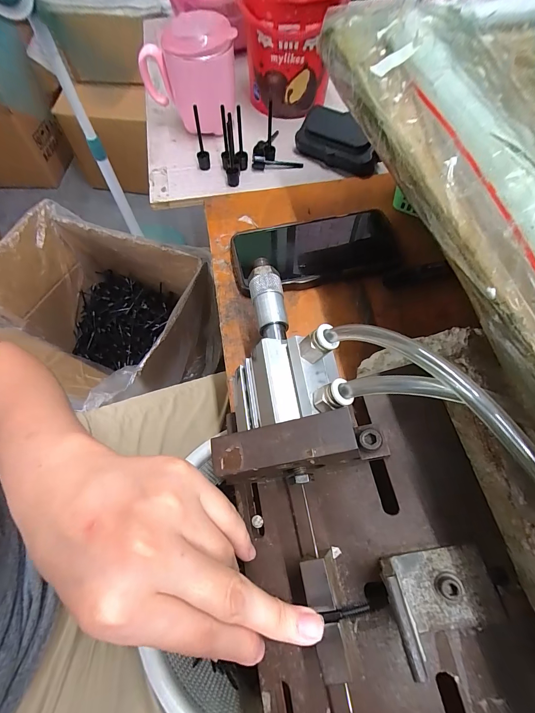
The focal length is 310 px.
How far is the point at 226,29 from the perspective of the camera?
360 mm

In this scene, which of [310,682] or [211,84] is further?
[211,84]

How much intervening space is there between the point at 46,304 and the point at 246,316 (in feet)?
2.64

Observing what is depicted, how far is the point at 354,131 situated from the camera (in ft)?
1.21

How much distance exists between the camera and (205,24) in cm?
34.5

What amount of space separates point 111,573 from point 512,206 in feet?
0.70

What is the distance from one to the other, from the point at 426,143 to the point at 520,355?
125 millimetres

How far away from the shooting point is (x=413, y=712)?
0.452 feet

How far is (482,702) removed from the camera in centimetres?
13.3

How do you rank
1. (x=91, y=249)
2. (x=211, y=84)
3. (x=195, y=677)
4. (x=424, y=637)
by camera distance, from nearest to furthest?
(x=424, y=637) → (x=195, y=677) → (x=211, y=84) → (x=91, y=249)

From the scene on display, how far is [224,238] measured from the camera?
344mm

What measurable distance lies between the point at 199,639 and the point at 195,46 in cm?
49.9

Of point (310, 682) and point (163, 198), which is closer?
point (310, 682)

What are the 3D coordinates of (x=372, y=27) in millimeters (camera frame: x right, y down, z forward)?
(69, -217, 224)

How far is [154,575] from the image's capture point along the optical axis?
0.348 ft

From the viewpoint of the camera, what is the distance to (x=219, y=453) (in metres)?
0.15

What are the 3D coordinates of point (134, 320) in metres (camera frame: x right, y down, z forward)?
(-0.388, -0.098, 0.892)

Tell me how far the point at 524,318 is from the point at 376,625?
169mm

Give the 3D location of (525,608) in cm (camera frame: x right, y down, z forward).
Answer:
(12.6, 12.4, 14.2)

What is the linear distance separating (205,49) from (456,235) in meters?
0.37

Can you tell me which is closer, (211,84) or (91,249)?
(211,84)

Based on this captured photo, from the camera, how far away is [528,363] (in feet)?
0.39

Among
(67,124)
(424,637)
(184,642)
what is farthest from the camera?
(67,124)
